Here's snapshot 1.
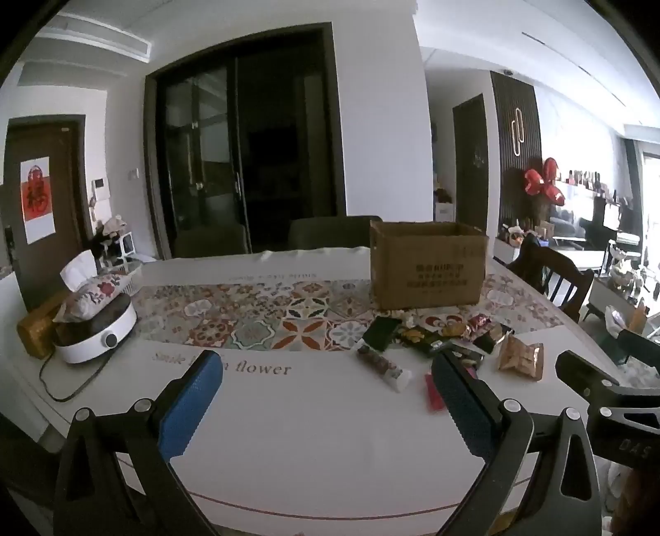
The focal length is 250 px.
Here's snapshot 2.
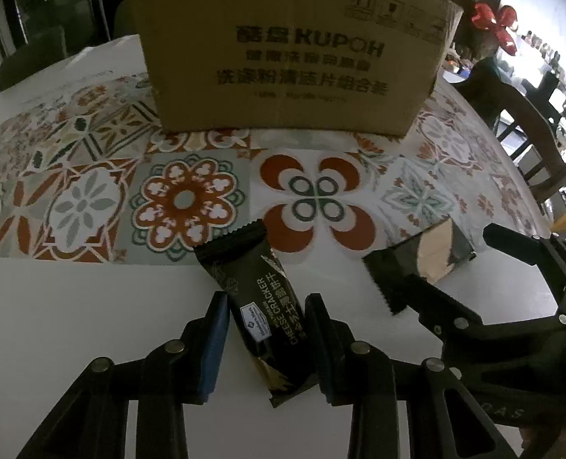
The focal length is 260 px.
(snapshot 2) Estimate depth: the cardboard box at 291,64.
15.4 centimeters
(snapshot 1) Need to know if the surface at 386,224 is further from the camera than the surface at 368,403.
yes
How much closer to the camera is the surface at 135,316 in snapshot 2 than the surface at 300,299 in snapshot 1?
45.2 centimeters
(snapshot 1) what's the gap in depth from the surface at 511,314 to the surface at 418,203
114.3 centimeters
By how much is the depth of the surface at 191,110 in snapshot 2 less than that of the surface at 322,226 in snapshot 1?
77.6 centimeters
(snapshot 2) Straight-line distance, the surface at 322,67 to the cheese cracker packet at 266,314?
16.6 centimeters
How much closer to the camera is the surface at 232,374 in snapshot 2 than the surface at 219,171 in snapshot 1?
153.6 centimeters
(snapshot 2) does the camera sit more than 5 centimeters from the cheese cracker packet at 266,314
yes
